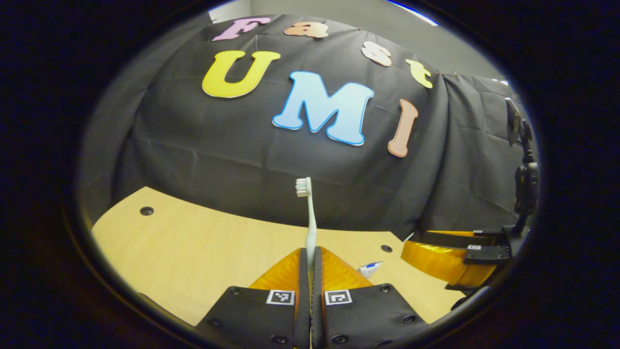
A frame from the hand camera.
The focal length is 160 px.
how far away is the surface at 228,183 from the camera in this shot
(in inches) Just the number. 24.4
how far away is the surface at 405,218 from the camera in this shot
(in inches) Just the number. 33.3
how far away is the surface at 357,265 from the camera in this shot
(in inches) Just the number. 16.7
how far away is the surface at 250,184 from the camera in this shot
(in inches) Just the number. 25.1
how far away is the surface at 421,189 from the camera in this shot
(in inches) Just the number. 32.0
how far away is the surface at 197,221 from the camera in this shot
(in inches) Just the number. 15.9
